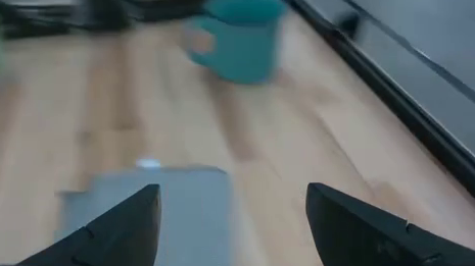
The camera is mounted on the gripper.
left or right of the gripper, the teal-blue mug located at (239, 34)? Format: JSON
=> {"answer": "right"}
To center the gripper on the cloth located at (193, 233), go left or right? Format: JSON
=> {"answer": "left"}
How deep is the teal-blue mug located at (239, 34) relative to the fingertips, in the gripper's pointing direction? Answer in m. Format: JSON
=> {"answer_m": 0.350}
Up or down from the gripper's aim in the wrist cam: how far to the cloth located at (193, 233)? Answer in m. Format: JSON Count up as positive.
=> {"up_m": -0.128}
Q: Based on the wrist camera image, which vertical direction must the end effector shift to point directly at the teal-blue mug located at (239, 34)? Format: JSON
=> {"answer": "up"}
